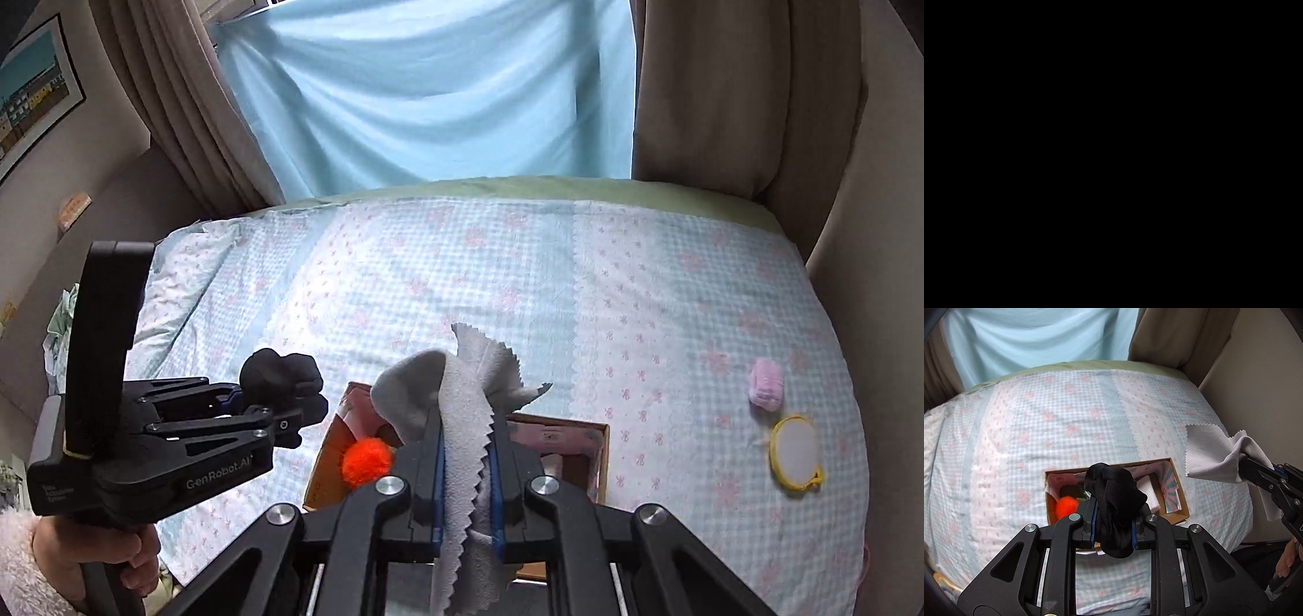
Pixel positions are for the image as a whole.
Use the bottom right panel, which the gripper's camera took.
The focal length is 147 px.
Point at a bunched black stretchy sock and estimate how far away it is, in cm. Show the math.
Position in the image: (1113, 509)
Edges: (1097, 513), (1146, 503)
Apparent size = √((1146 - 1097)² + (513 - 503)²) = 50 px
Actual size ≈ 3.0 cm
Distance = focal length · actual size / apparent size = 147 · 3.0 / 50 = 8.8 cm
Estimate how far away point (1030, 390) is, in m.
0.511
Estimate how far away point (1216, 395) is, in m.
0.756
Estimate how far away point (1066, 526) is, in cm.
6.9
